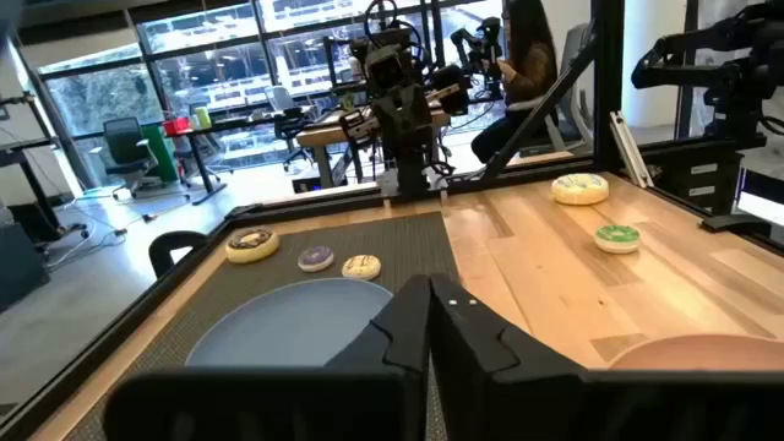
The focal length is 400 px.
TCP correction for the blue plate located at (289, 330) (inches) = 5.0 to the left, then 7.9 down
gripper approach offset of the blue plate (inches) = 10.7
